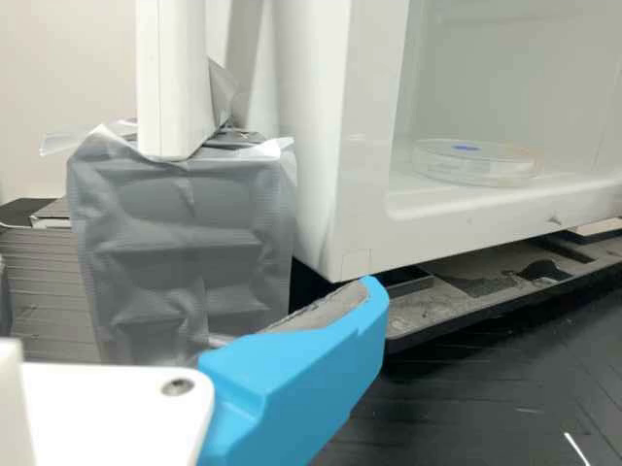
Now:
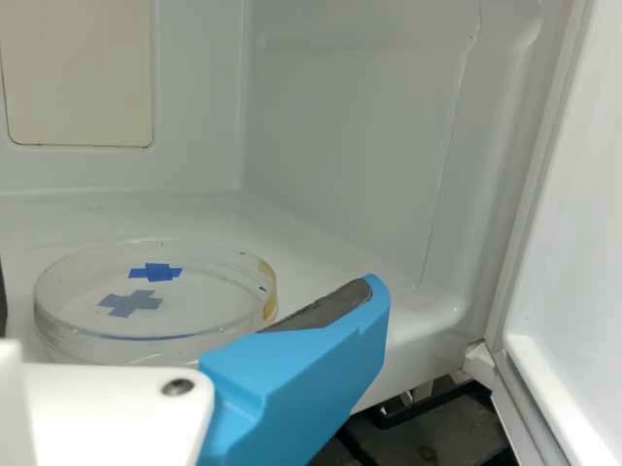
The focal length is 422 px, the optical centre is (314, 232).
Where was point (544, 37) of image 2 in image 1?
out of view
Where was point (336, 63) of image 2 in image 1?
[523, 32]
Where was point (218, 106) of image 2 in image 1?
[403, 74]
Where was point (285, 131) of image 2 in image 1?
[465, 86]
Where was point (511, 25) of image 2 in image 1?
out of view
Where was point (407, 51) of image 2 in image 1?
[590, 20]
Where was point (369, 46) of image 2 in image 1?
[556, 18]
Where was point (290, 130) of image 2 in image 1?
[471, 85]
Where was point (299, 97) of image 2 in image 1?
[483, 59]
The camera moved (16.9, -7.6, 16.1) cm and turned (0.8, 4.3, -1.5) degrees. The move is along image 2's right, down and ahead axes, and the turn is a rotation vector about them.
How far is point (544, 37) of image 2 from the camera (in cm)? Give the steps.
Match in image 1: out of view, so can't triangulate
Depth ≈ 17.8 cm
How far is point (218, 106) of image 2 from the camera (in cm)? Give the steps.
Match in image 1: (403, 74)
Lens distortion: small
Corrected for the turn = (403, 74) rotated by (-0.8, -4.3, 1.5) degrees = (374, 85)
Parallax in x = 374 - 218 = 156 px
Pixels from centre = 374 - 314 = 60 px
Depth = (focal length × move right - pixels from centre × move ahead) / parallax = (422 × 16.9 - 60 × 16.1) / 156 = (7131.8 - 966) / 156 = 6165.8 / 156 = 39.5 cm
